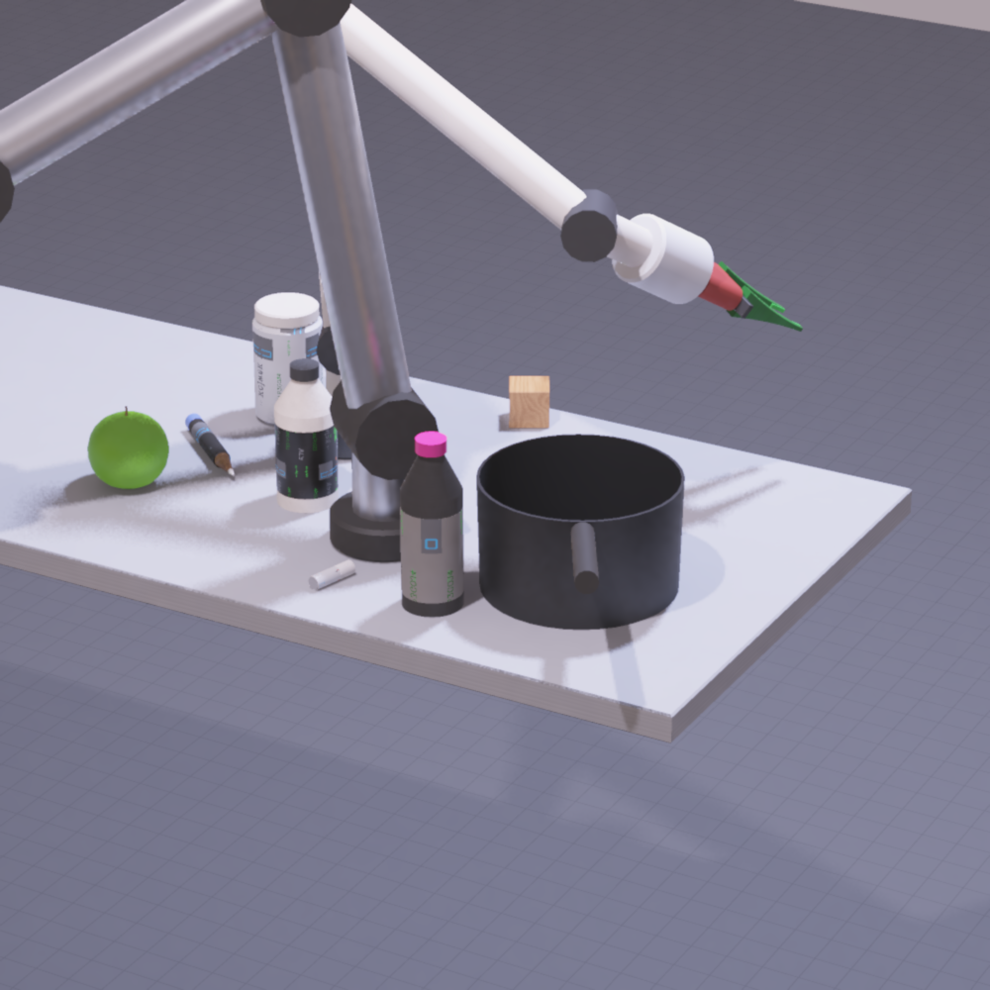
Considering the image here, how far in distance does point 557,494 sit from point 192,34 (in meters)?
0.602

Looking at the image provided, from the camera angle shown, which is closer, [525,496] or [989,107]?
[525,496]

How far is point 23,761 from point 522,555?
68.17 inches

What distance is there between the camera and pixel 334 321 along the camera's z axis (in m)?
3.322

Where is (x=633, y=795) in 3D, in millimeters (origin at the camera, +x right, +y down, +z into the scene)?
(189, 411, 4732)

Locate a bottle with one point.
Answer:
[305,443]

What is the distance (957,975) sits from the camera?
4.328m

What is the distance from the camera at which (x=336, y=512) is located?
342.5cm

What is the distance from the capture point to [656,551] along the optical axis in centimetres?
326.9

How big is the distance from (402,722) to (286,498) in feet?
4.762

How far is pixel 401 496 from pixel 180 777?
1600mm

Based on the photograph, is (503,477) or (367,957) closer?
(503,477)

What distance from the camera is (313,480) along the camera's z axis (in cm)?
349.0

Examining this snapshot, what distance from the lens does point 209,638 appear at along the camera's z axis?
5152mm

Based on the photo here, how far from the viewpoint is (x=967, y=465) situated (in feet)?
18.720

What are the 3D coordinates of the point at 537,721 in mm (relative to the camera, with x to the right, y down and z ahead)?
(60, 322, 4921)

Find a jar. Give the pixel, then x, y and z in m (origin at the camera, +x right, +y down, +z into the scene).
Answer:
(281, 344), at (-0.225, -0.159, 3.648)

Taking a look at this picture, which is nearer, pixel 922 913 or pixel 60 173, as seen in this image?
pixel 922 913

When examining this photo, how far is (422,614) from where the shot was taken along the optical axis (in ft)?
10.813
